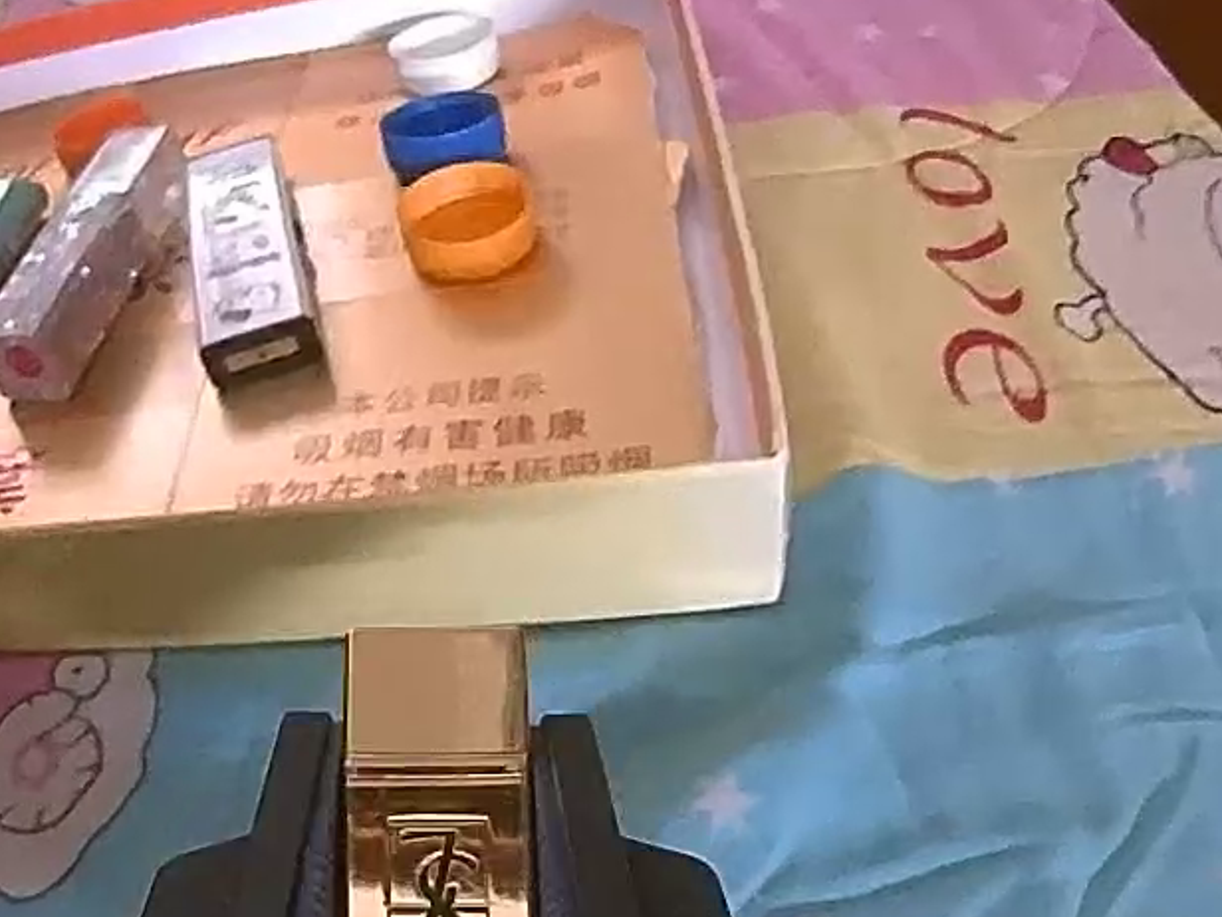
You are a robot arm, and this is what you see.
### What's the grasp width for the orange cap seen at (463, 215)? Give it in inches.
The width of the orange cap seen at (463, 215) is 1.1 inches.

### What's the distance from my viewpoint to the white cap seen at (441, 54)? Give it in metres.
The camera is separated from the white cap seen at (441, 54) by 0.336 metres.

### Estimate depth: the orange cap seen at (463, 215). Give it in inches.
The orange cap seen at (463, 215) sits 10.5 inches from the camera.

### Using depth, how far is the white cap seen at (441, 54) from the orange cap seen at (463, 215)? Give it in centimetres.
Between the white cap seen at (441, 54) and the orange cap seen at (463, 215), the distance is 9.1 centimetres.

